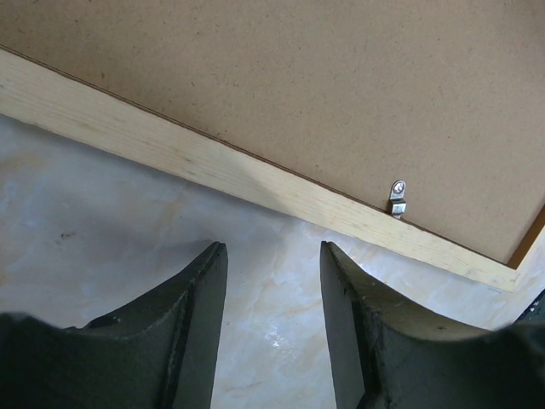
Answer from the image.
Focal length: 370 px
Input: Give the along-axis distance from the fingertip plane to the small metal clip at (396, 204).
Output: around 1.1 inches
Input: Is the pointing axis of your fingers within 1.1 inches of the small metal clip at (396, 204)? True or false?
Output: false
